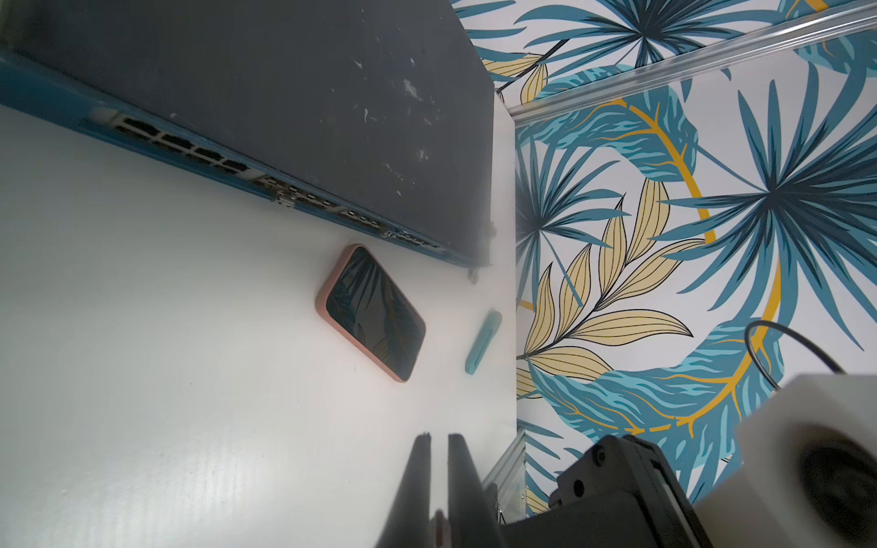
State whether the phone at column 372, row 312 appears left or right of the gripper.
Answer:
Looks like left.
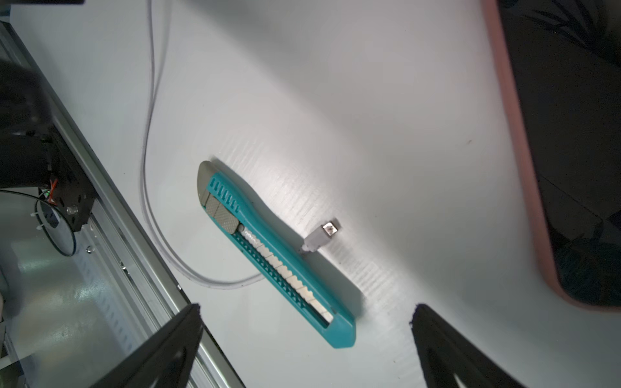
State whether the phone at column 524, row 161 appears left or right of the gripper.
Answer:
Looks like right.
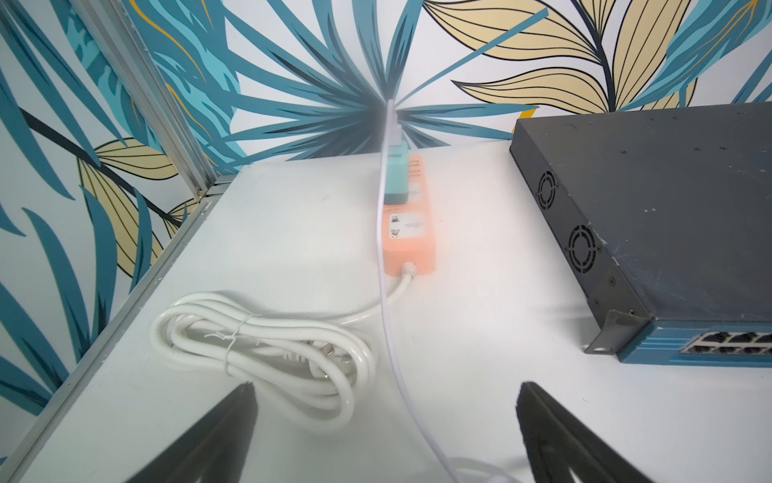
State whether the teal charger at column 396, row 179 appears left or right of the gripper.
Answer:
Looks like right.
